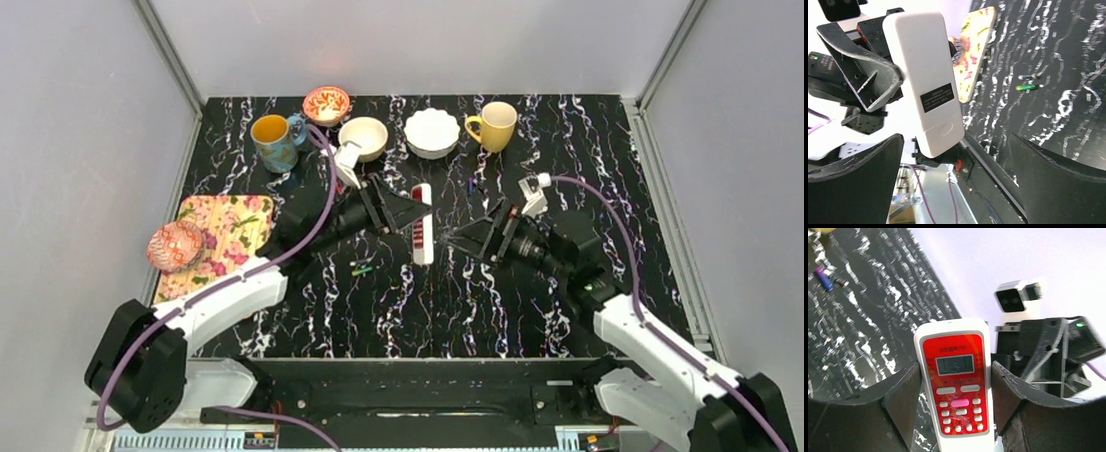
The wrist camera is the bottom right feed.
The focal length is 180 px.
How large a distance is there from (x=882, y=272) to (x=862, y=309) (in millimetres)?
145

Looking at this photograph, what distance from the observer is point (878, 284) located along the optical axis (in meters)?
0.441

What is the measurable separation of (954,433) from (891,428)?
0.089m

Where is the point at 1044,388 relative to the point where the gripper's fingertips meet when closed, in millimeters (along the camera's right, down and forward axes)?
(103, 35, 61)

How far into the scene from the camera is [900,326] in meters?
0.447

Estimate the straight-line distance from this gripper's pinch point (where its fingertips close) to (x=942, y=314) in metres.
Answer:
0.485

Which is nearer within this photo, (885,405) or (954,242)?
(885,405)

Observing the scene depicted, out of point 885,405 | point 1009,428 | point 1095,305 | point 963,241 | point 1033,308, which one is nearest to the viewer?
point 885,405

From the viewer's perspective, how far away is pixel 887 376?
0.368 meters

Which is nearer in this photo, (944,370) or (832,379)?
(944,370)

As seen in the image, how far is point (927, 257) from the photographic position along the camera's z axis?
693 mm

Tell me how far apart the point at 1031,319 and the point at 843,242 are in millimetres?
437

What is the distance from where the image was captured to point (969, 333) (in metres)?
0.125

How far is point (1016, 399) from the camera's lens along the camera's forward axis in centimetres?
8.1

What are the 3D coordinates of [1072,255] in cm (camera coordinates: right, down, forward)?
(36.7, -27.5, 57.2)

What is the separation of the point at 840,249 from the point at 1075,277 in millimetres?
676

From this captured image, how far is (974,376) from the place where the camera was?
5.39 inches

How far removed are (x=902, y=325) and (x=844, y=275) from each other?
16.0cm

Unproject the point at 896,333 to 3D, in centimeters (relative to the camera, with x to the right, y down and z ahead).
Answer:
(-14.5, -1.8, 42.8)

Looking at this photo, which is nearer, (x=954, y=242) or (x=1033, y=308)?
(x=1033, y=308)

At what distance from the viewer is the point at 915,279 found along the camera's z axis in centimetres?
57.4

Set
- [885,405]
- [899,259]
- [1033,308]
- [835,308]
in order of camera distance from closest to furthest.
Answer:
[885,405] → [1033,308] → [835,308] → [899,259]

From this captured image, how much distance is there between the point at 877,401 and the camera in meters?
0.068

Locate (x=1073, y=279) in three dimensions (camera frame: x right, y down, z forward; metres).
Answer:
(0.383, -0.206, 0.596)

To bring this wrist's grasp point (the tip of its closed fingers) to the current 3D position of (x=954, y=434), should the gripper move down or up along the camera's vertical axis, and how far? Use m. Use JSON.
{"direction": "down", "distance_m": 0.061}

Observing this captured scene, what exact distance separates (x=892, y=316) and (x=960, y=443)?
14.07 inches

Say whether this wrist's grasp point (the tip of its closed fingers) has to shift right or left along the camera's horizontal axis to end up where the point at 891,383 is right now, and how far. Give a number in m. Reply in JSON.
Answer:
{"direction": "left", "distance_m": 0.033}
